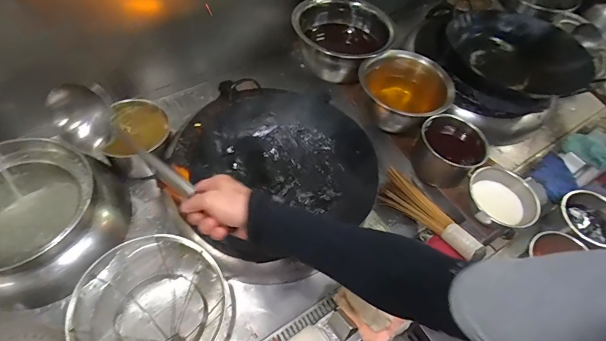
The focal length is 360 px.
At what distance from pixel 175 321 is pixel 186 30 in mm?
921

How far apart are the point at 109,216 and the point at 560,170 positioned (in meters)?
1.158

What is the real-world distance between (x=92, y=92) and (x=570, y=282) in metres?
0.772

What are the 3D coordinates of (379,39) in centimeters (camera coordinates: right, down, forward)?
(24.5, -42.1, 115.3)

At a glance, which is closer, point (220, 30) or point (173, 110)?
point (173, 110)

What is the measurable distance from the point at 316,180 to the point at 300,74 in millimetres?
477

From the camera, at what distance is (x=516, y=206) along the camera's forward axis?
2.836 ft

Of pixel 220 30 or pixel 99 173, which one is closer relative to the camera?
pixel 99 173

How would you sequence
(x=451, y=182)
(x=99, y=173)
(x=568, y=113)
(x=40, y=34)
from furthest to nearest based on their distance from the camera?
(x=568, y=113) → (x=451, y=182) → (x=99, y=173) → (x=40, y=34)

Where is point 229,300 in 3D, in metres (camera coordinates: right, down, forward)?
(-0.168, 0.296, 0.816)

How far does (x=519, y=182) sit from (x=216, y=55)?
102.0 cm

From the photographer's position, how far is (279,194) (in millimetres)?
885

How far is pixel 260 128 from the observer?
3.104 feet

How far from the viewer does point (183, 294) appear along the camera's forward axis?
820 mm

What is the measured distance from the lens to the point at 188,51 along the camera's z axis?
1.172 m

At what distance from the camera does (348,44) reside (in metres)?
1.221

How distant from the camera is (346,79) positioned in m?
1.108

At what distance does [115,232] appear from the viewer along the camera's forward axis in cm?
85.9

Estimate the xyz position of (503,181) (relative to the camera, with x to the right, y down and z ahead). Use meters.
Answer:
(0.500, 0.027, 0.894)

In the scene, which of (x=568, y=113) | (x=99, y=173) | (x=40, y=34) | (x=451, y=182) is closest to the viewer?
(x=40, y=34)

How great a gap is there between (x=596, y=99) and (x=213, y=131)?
1083mm

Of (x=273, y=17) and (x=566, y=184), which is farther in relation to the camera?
(x=273, y=17)

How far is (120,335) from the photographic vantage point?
73.9cm
